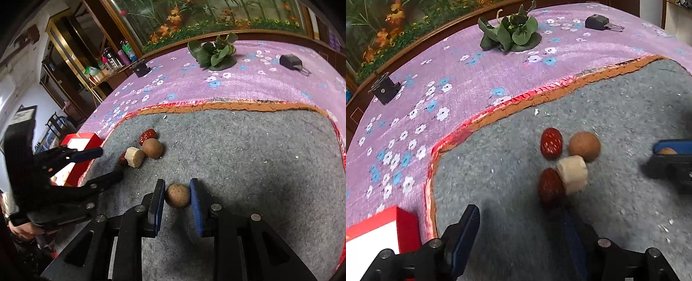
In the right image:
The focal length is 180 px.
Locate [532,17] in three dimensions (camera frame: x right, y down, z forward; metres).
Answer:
(0.025, -0.235, 0.284)

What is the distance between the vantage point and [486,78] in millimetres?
265

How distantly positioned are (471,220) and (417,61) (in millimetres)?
574

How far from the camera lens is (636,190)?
0.372 ft

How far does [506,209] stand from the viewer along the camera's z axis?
0.130 meters

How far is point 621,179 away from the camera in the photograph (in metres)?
0.122

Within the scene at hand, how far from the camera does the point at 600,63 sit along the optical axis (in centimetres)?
21.7

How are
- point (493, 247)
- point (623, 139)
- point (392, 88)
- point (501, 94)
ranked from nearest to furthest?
point (493, 247) → point (623, 139) → point (501, 94) → point (392, 88)

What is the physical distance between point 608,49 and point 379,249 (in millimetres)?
419

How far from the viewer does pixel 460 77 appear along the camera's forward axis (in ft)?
0.968

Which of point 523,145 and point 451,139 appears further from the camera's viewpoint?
point 451,139

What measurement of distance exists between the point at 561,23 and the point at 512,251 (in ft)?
1.523

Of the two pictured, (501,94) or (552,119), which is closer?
(552,119)

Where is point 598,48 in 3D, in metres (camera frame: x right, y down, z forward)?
(0.133, -0.160, 0.254)

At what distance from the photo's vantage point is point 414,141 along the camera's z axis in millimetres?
224

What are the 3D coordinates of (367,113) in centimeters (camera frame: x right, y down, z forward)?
(-43.3, -9.4, 37.7)

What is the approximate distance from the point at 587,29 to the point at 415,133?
0.391 m

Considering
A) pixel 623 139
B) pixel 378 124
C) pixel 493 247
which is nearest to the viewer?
pixel 493 247

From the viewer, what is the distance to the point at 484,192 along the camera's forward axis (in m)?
0.142

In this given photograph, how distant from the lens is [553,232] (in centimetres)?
11.2

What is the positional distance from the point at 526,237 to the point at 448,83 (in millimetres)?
281

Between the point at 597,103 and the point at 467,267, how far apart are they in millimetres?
191
